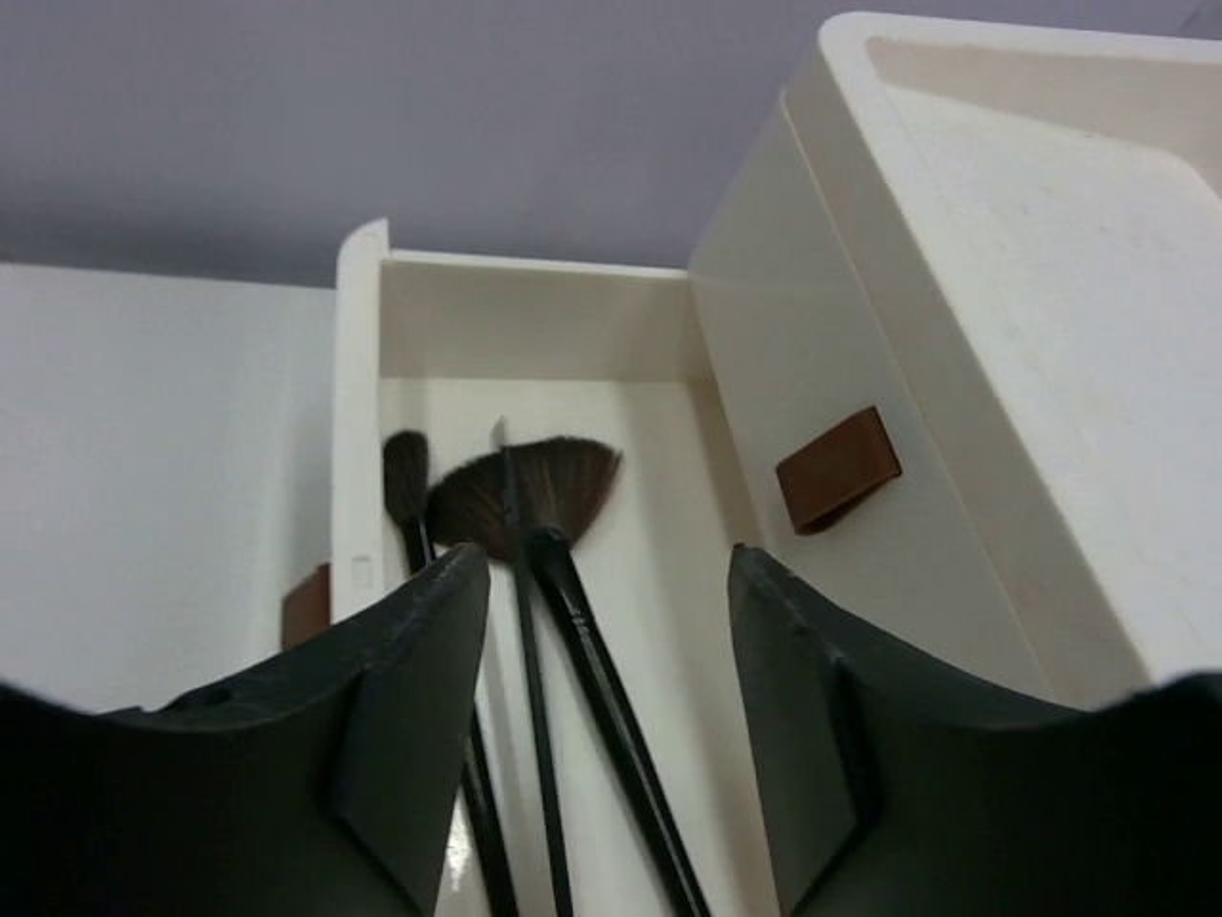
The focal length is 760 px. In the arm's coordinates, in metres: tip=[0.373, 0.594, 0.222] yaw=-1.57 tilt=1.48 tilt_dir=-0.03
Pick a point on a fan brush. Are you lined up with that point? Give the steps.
Fan brush: at (545, 488)
Going straight down, the gripper lands at: (435, 781)
Error right in the picture ~ 0.014 m
Error up in the picture ~ 0.087 m
Picture right, in the arm's axes = (cos(yaw), sin(yaw)) = (cos(-1.57), sin(-1.57)) = (0.001, -1.000)
Picture up, in the arm's axes = (-sin(yaw), cos(yaw)) = (1.000, 0.001)
Move = error right * picture right + error up * picture up = 0.014 * (0.001, -1.000) + 0.087 * (1.000, 0.001) = (0.087, -0.014) m
Goal = tip + move = (0.373, 0.594) + (0.087, -0.014) = (0.460, 0.580) m
Distance to move = sqrt(0.087**2 + (-0.014)**2) = 0.088 m
Lined up (within 0.02 m)? 0.088 >= 0.02, so no
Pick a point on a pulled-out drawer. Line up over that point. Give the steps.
Pulled-out drawer: at (631, 344)
Going straight down, the gripper lands at: (435, 781)
Error right in the picture ~ 0.043 m
Error up in the picture ~ 0.155 m
Picture right, in the arm's axes = (cos(yaw), sin(yaw)) = (cos(-1.57), sin(-1.57)) = (0.001, -1.000)
Picture up, in the arm's axes = (-sin(yaw), cos(yaw)) = (1.000, 0.001)
Move = error right * picture right + error up * picture up = 0.043 * (0.001, -1.000) + 0.155 * (1.000, 0.001) = (0.155, -0.043) m
Goal = tip + move = (0.373, 0.594) + (0.155, -0.043) = (0.528, 0.551) m
Distance to move = sqrt(0.155**2 + (-0.043)**2) = 0.161 m
Already lined up (within 0.02 m)? 0.161 >= 0.02, so no
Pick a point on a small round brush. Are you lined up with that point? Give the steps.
Small round brush: at (405, 476)
Going straight down, the gripper lands at: (435, 781)
Error right in the picture ~ -0.037 m
Error up in the picture ~ 0.083 m
Picture right, in the arm's axes = (cos(yaw), sin(yaw)) = (cos(-1.57), sin(-1.57)) = (0.001, -1.000)
Picture up, in the arm's axes = (-sin(yaw), cos(yaw)) = (1.000, 0.001)
Move = error right * picture right + error up * picture up = -0.037 * (0.001, -1.000) + 0.083 * (1.000, 0.001) = (0.083, 0.037) m
Goal = tip + move = (0.373, 0.594) + (0.083, 0.037) = (0.456, 0.631) m
Distance to move = sqrt(0.083**2 + 0.037**2) = 0.091 m
Lined up (within 0.02 m)? 0.091 >= 0.02, so no
